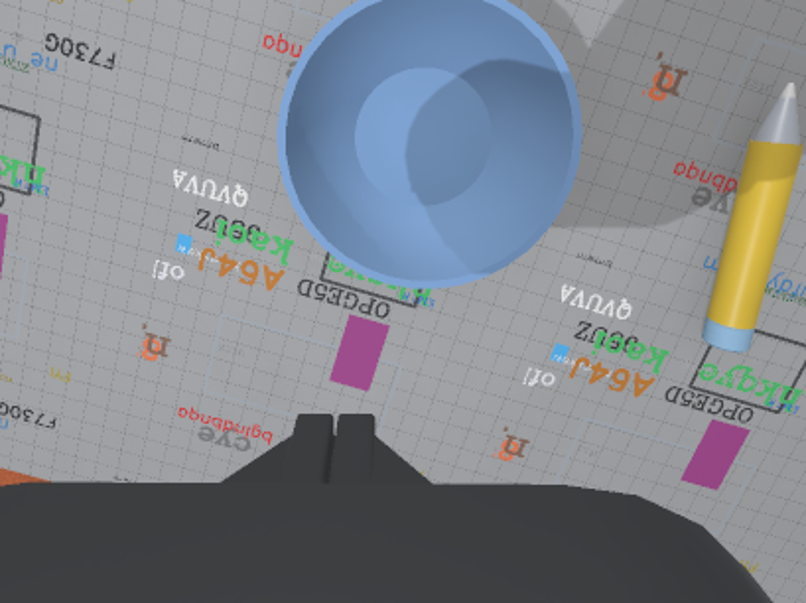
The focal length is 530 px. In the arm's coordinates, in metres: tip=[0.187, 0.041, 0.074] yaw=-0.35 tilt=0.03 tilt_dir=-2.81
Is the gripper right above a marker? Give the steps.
Marker: at (755, 227)
Going straight down, the gripper lands at: (364, 268)
Gap right in the image ≈ 0.152 m
Gap up in the image ≈ 0.022 m
Image right, in the arm's axes = (cos(yaw), sin(yaw)) = (cos(-0.35), sin(-0.35)) = (0.939, -0.343)
Image up, in the arm's axes = (-sin(yaw), cos(yaw)) = (0.343, 0.939)
Move = gap right * image right + gap up * image up = 0.152 * (0.939, -0.343) + 0.022 * (0.343, 0.939) = (0.150, -0.031) m
Target = tip + move = (0.187, 0.041) + (0.150, -0.031) = (0.337, 0.010) m
Length of the move = sqrt(0.150^2 + (-0.031)^2) = 0.153 m
Lined up (within 0.02 m)? 0.153 >= 0.02, so no
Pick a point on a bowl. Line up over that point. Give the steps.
Bowl: at (430, 134)
Going straight down, the gripper lands at: (364, 268)
Gap right in the image ≈ 0.027 m
Gap up in the image ≈ 0.057 m
Image right, in the arm's axes = (cos(yaw), sin(yaw)) = (cos(-0.35), sin(-0.35)) = (0.939, -0.343)
Image up, in the arm's axes = (-sin(yaw), cos(yaw)) = (0.343, 0.939)
Move = gap right * image right + gap up * image up = 0.027 * (0.939, -0.343) + 0.057 * (0.343, 0.939) = (0.045, 0.044) m
Target = tip + move = (0.187, 0.041) + (0.045, 0.044) = (0.232, 0.085) m
Length of the move = sqrt(0.045^2 + 0.044^2) = 0.063 m
Lined up already (within 0.02 m)? 0.063 >= 0.02, so no
